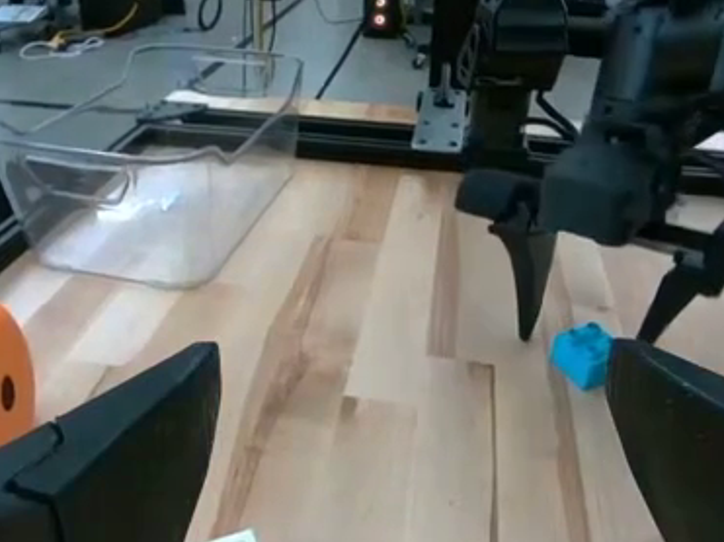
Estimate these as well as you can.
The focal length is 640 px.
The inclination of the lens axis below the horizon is 34 deg.
